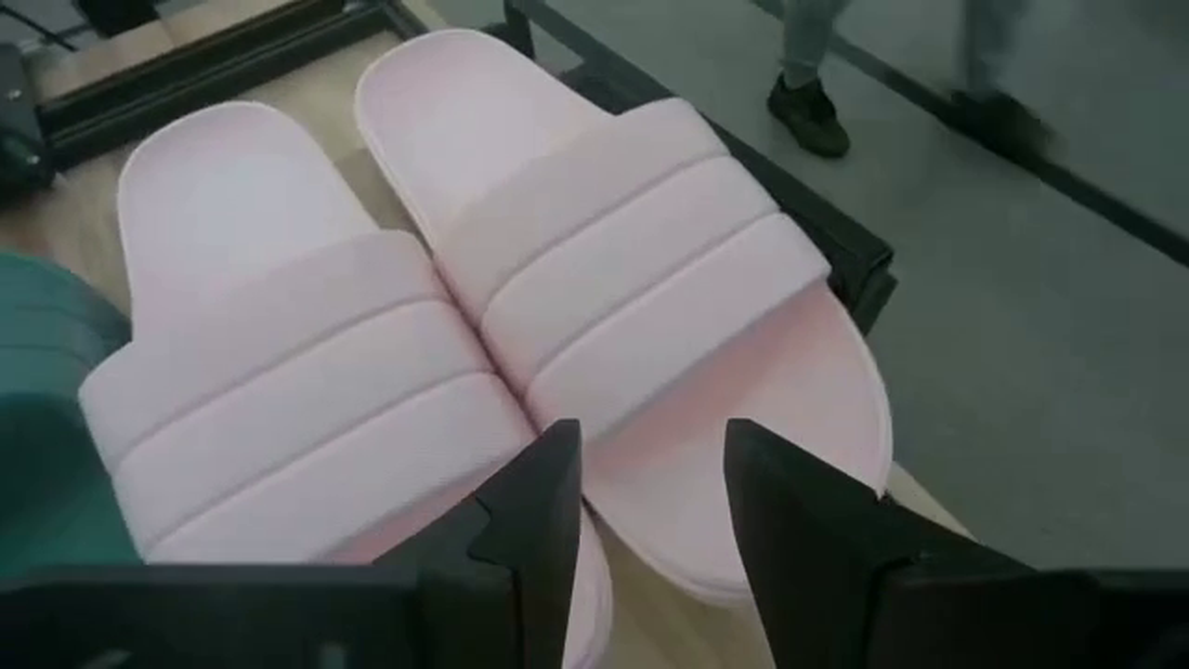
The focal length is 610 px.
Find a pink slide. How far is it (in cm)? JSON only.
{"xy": [634, 272], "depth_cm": 14.9}
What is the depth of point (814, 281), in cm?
16.1
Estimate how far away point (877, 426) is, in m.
0.15
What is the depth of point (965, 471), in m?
1.12
